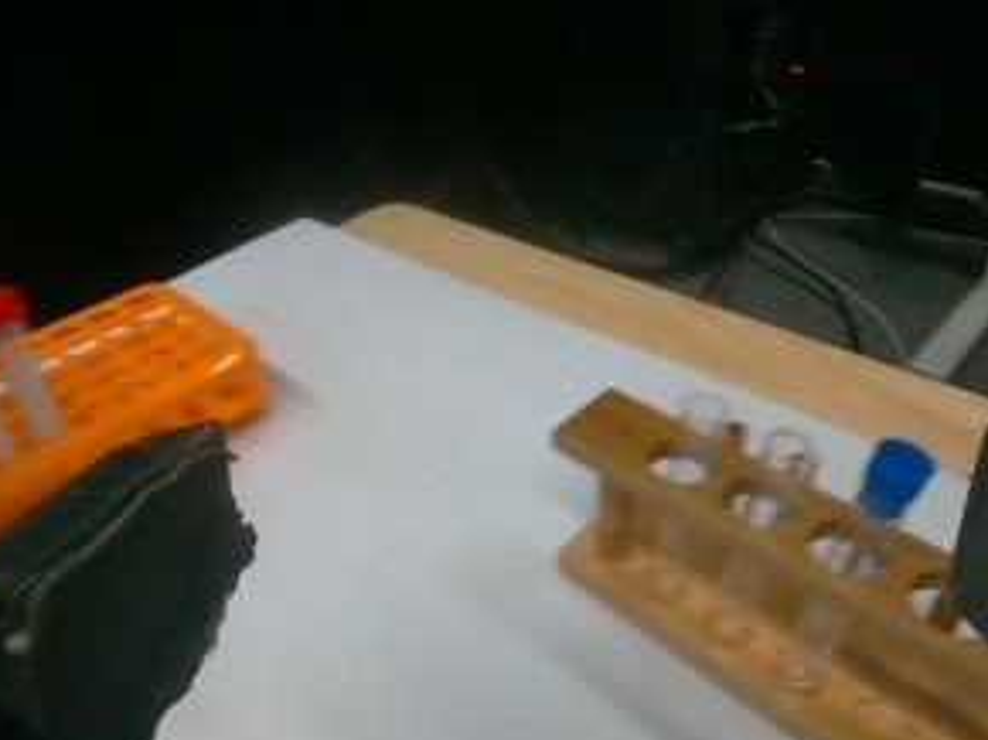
1. Okay, and how long is the blue cap located at (901, 465), in centimeters? Answer in a sentence.
The estimated length of the blue cap located at (901, 465) is 2.1 cm.
2. depth from camera for the blue cap located at (901, 465)
[centimeters] Answer in a sentence.
The picture puts the blue cap located at (901, 465) at a depth of 19.8 cm.
3. I want to know how far the orange rack located at (148, 366) is from the camera. [centimeters] Answer in a sentence.
Seen from the camera, the orange rack located at (148, 366) lies at a depth of 39.2 cm.
